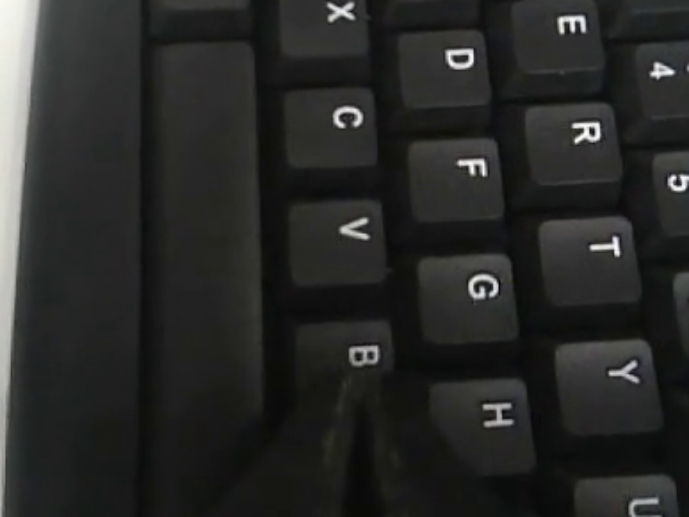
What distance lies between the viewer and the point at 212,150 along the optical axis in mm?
136

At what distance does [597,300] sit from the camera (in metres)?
0.13

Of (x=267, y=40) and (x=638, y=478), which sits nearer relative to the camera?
(x=638, y=478)

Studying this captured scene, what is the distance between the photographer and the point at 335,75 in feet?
0.46

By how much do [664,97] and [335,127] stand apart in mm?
52

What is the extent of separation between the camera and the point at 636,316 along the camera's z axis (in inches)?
5.12

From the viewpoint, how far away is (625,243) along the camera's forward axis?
5.18 inches

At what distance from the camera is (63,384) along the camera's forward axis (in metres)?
0.13

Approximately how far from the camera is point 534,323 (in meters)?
0.13

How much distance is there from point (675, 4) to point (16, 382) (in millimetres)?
119

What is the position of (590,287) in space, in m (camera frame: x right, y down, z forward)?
(0.036, 0.004, 0.130)

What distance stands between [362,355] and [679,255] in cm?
5.1

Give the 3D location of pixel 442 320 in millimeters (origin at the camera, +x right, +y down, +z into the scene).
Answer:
(14, 9, 128)

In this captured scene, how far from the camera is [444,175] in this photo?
134 millimetres

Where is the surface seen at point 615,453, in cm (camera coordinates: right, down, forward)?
(3.8, 2.7, 12.4)

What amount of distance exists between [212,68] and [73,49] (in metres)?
0.02

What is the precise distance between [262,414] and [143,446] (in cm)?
1.8

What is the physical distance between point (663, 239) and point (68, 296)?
0.09 meters

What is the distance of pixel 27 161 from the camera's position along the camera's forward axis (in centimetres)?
14.2
